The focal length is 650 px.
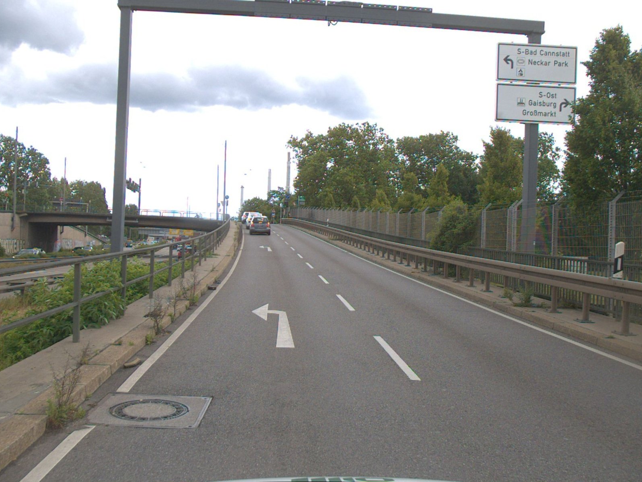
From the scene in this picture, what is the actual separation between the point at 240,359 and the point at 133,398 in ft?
6.44

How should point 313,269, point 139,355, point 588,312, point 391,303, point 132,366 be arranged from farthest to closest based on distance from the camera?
1. point 313,269
2. point 391,303
3. point 588,312
4. point 139,355
5. point 132,366

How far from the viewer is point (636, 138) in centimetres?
1253

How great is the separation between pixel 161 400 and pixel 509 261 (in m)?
13.2

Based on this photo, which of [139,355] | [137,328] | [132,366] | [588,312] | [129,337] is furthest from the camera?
[588,312]

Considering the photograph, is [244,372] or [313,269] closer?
[244,372]

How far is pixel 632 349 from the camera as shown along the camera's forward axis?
8.90 m

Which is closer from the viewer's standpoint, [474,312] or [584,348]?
[584,348]

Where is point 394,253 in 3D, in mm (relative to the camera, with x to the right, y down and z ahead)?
(3771, 630, 33489)

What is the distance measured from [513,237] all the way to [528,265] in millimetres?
1744

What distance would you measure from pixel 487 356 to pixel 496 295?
291 inches

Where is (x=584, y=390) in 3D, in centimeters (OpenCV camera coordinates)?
(276, 148, 684)

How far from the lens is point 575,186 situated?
1373cm

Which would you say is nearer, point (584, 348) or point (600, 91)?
point (584, 348)

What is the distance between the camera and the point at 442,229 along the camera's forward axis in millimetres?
22969

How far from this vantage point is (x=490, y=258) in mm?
18728

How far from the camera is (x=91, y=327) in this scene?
29.7ft

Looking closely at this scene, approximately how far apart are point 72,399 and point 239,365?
2.63 meters

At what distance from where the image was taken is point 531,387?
22.6 ft

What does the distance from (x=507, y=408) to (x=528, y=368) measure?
2021 millimetres

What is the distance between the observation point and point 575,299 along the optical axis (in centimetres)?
1350

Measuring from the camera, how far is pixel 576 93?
1773 cm

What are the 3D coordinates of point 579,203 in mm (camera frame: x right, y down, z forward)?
(5467, -751, 13806)
